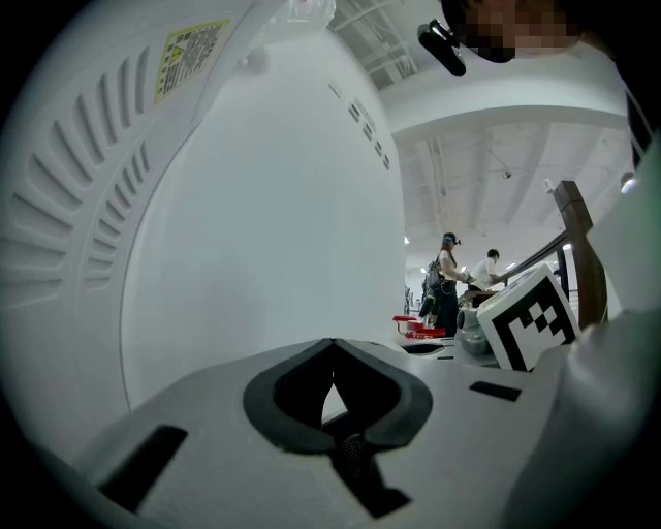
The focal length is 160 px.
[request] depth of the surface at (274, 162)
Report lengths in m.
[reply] Approximately 0.273 m.
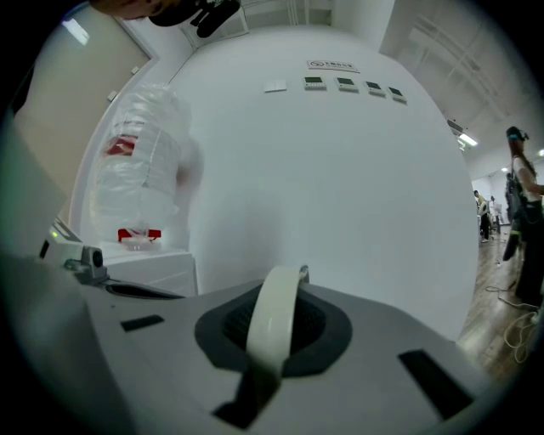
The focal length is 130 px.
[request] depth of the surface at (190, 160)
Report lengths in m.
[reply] Approximately 0.380 m.
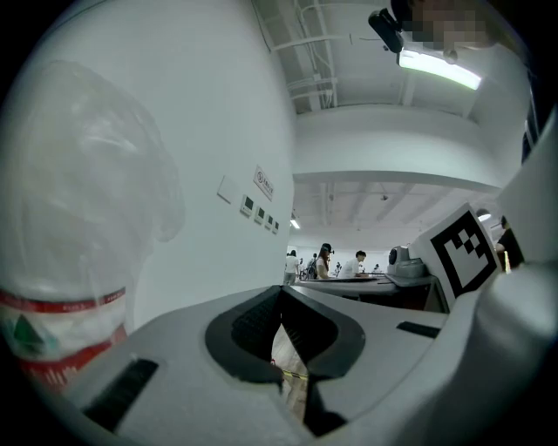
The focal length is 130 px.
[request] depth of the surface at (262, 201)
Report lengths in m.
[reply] Approximately 0.798 m.
